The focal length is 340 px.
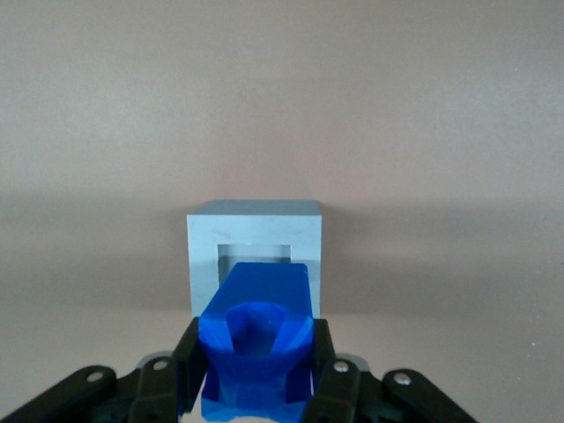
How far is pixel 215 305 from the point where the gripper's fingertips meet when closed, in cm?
2.6

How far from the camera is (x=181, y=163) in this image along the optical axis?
29.8cm

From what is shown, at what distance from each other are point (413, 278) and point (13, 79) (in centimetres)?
39.3

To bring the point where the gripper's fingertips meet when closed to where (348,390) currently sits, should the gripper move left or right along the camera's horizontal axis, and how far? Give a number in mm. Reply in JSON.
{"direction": "right", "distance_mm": 27}

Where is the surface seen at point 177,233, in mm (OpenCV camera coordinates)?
(-99, 19, 309)

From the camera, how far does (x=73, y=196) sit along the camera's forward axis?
1.003 feet

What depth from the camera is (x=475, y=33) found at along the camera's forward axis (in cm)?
27.5

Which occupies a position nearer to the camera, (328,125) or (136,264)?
(328,125)

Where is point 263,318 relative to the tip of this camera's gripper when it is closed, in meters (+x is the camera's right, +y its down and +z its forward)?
(0.000, -0.006, -0.006)

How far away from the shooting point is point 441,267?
0.308 meters

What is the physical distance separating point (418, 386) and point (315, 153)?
222 millimetres

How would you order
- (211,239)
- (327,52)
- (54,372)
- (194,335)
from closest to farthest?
(194,335) → (211,239) → (327,52) → (54,372)

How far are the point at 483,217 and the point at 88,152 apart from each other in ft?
1.165

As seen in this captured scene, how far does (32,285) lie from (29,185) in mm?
97

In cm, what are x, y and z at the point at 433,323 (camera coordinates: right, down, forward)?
(13.8, 10.5, 31.7)

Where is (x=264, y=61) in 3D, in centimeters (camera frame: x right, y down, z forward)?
(-1.8, -12.6, 28.3)

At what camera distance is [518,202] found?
0.296 meters

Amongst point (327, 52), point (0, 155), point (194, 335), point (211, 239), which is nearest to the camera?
point (194, 335)

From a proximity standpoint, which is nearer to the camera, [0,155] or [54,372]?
[0,155]

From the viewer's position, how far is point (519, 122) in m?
0.286

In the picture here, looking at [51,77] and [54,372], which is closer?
[51,77]

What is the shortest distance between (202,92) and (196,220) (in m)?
0.126

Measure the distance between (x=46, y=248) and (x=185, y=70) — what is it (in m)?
0.210

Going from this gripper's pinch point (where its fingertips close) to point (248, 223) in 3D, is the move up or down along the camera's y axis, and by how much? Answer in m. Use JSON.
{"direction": "up", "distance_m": 0.046}

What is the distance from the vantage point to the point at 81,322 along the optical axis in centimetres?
32.6

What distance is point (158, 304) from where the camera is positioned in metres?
0.321

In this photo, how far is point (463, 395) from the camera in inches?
12.90
